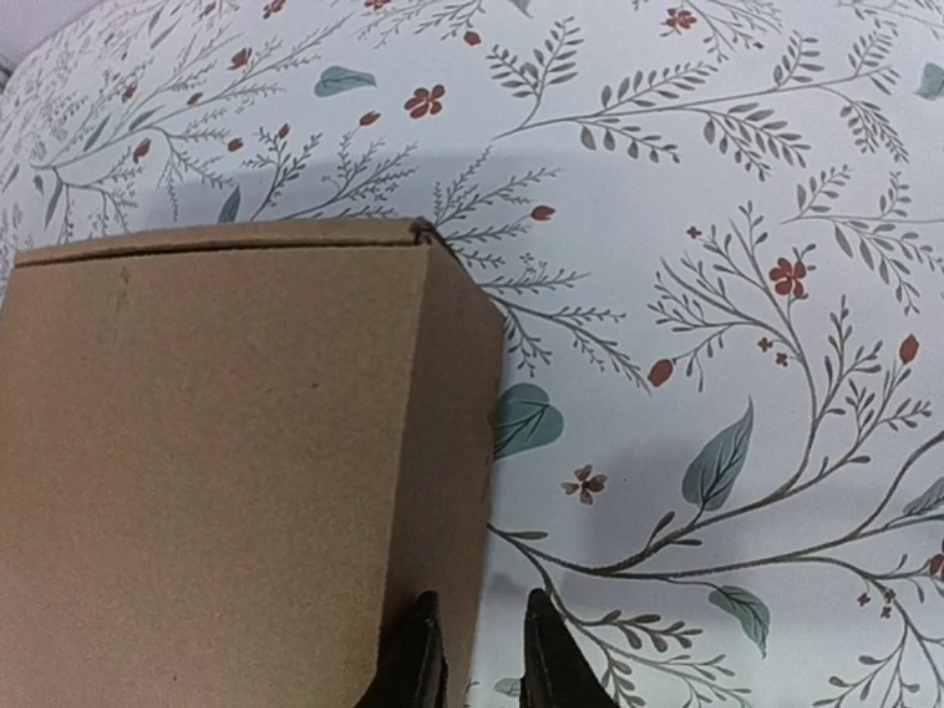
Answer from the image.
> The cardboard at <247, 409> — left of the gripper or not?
Yes
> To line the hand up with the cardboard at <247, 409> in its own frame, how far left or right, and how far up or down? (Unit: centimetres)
4.6 cm left, then 3.8 cm up
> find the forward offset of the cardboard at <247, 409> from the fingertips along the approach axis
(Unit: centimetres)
1.7 cm
